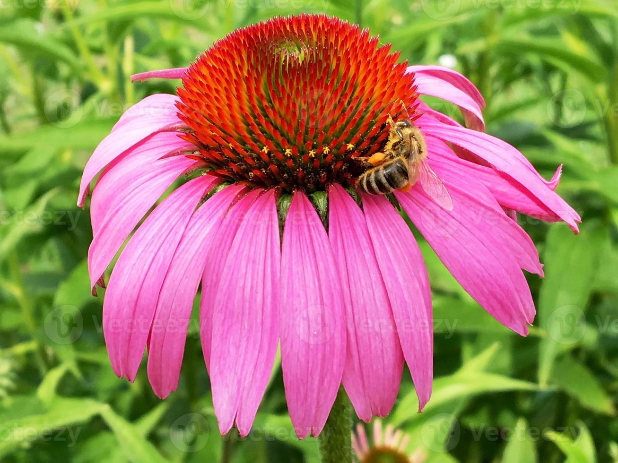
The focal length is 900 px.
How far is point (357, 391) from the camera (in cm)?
12.2
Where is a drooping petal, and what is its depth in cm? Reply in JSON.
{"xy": [247, 317], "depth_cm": 12.3}
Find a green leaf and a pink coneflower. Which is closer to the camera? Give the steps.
Green leaf: pixel (567, 289), depth ≈ 19.8 cm
Pink coneflower: pixel (319, 245), depth ≈ 12.6 cm
Depths: 12.6 < 19.8
Closer: pink coneflower
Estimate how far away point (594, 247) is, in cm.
20.6
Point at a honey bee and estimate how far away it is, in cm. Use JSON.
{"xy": [402, 165], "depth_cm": 13.2}
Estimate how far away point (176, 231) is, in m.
0.13
